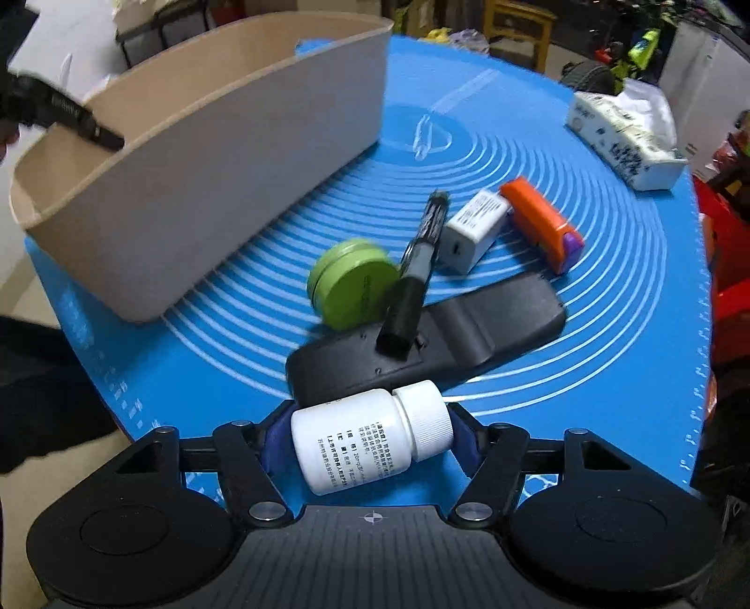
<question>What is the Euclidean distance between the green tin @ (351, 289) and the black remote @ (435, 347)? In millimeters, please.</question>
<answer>51 mm</answer>
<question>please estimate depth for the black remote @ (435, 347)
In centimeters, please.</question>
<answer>17.7 cm</answer>
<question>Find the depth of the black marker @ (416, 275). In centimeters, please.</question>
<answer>18.1 cm</answer>
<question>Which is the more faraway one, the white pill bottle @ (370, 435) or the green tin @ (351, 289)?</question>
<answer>the green tin</answer>
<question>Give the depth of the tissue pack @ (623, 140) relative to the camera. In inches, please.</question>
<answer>10.1 in</answer>
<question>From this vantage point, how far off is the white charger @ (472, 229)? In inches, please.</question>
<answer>7.6 in</answer>
